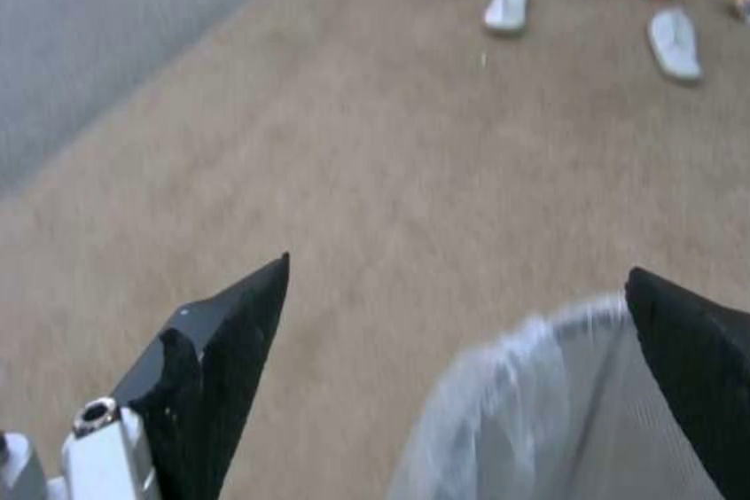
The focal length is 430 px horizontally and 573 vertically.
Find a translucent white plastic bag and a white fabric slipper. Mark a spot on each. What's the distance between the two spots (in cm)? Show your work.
Translucent white plastic bag: at (548, 451), depth ≈ 28.1 cm
White fabric slipper: at (669, 28), depth ≈ 99.0 cm
Offset in the image plane ≈ 72.0 cm
Depth offset = 99.0 - 28.1 = 70.9 cm
Total distance = sqrt(offset in the image plane^2 + depth offset^2) = sqrt(72.0^2 + 70.9^2) = 101.0 cm
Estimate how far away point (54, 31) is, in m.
1.131
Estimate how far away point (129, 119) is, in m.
0.874
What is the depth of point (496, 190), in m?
0.727
